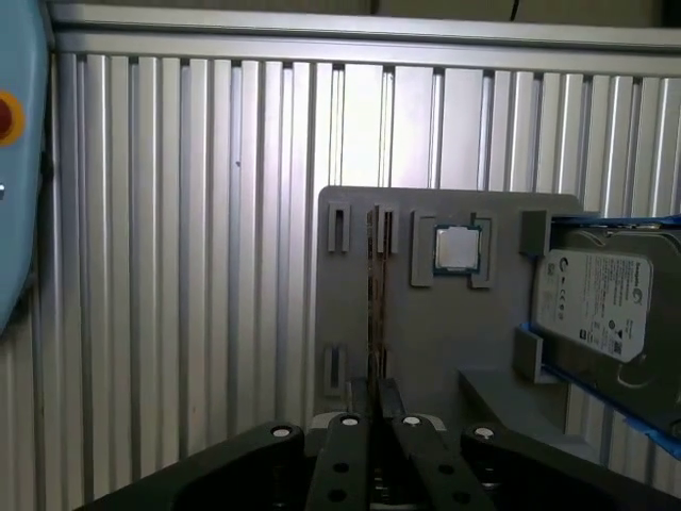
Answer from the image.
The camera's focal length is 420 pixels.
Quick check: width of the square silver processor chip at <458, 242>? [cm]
around 3.3 cm
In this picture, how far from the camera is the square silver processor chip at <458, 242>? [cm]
around 31.6 cm
